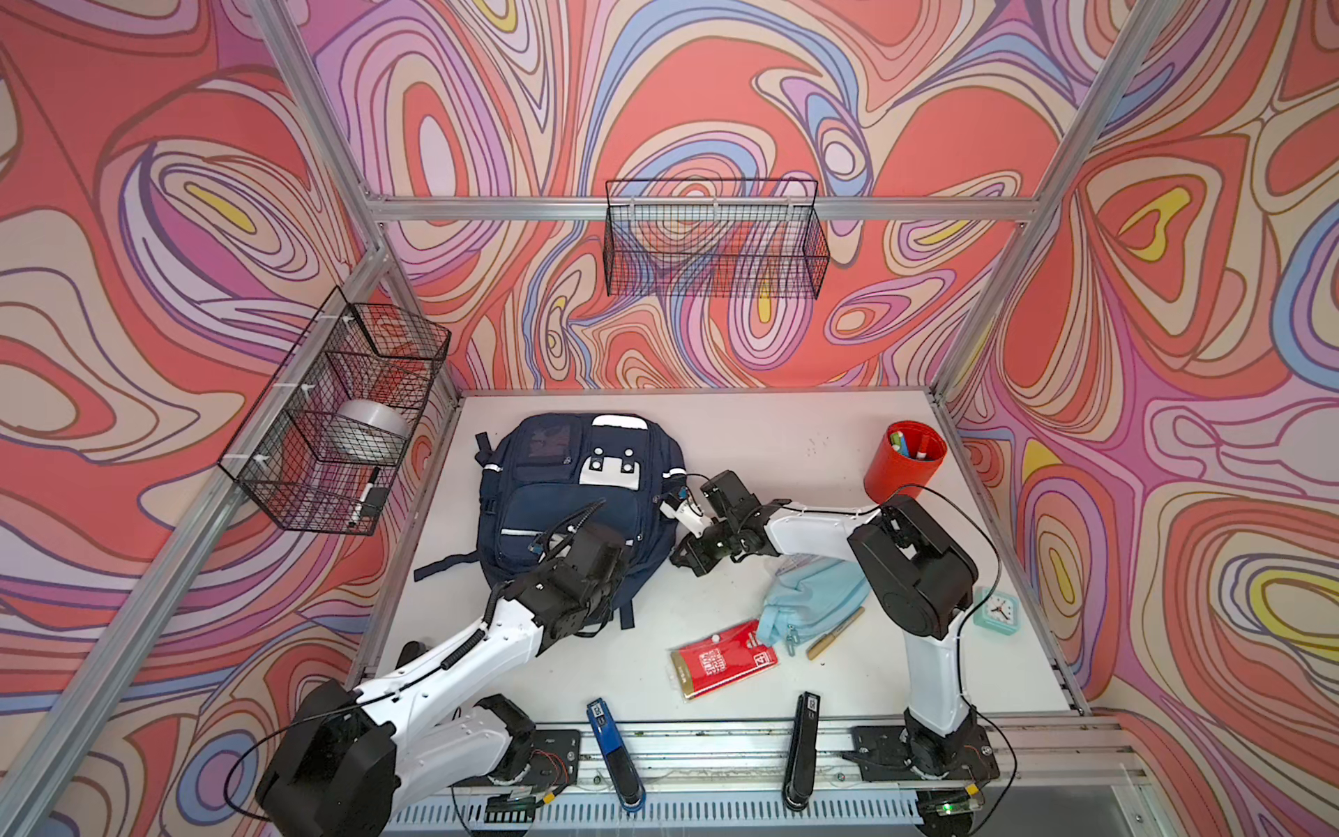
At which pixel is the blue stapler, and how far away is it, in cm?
(600, 713), 75.2 cm
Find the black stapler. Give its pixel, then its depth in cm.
(803, 734), 74.4 cm
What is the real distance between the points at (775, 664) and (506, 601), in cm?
47.9
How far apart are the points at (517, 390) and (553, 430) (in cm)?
27.9
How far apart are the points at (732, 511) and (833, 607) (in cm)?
27.3
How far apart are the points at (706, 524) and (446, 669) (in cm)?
49.8
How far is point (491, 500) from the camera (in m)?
0.962
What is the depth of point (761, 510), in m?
0.769
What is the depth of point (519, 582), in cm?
60.2
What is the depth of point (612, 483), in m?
0.952
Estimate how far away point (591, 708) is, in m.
0.761
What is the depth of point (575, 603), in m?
0.608
